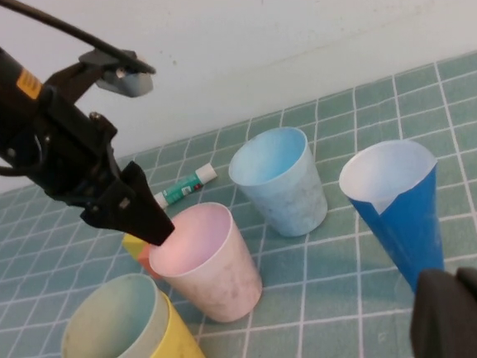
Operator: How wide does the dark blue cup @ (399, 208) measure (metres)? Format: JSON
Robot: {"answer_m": 0.050}
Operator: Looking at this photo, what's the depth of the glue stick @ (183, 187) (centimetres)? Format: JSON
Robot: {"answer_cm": 63.4}
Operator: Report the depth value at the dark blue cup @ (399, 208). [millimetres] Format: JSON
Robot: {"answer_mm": 300}
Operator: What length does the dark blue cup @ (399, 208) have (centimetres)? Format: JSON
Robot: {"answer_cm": 8.9}
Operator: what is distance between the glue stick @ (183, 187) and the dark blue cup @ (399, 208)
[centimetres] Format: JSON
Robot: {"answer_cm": 37.5}
